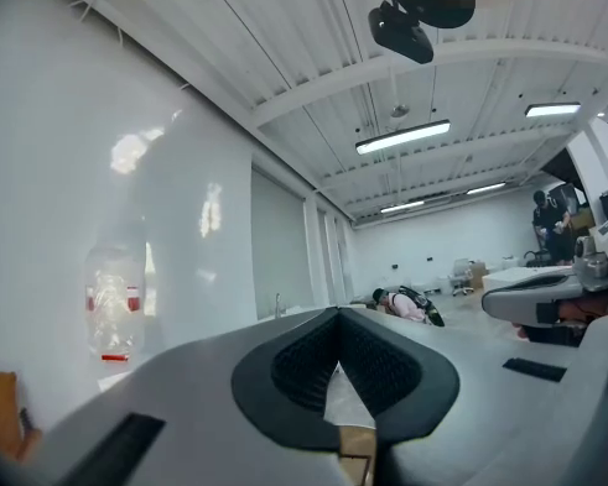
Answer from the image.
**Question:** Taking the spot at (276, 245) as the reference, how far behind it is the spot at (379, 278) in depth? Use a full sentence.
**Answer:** Compared with the spot at (276, 245), the spot at (379, 278) is farther from the lens by 2.08m.

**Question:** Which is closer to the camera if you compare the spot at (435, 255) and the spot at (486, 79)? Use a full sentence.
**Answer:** Comparing the spot at (435, 255) and the spot at (486, 79), the smaller distance from the camera belongs to the spot at (486, 79).

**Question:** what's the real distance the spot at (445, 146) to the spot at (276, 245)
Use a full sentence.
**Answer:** The straight-line distance between the spot at (445, 146) and the spot at (276, 245) is 3.20m.

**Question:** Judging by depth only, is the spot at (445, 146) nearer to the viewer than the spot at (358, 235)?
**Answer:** yes

